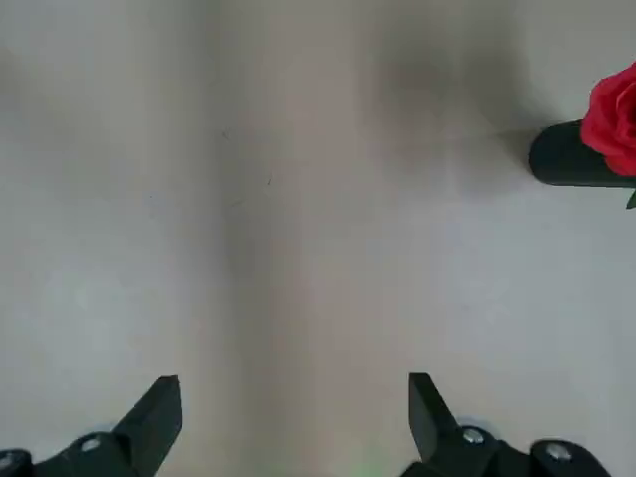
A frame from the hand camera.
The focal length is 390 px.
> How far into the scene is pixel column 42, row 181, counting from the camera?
614 mm from the camera.
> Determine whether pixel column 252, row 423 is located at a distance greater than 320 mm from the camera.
yes
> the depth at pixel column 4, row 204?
About 619 mm.
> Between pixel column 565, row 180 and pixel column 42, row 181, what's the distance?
The distance is about 792 mm.
